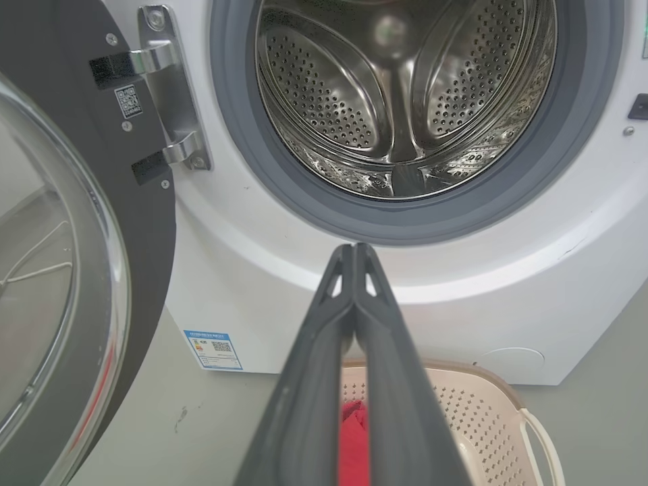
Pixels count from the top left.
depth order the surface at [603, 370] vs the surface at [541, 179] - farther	The surface at [603, 370]
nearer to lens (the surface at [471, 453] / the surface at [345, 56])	The surface at [471, 453]
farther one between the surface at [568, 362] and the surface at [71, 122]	The surface at [568, 362]
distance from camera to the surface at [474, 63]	59 cm
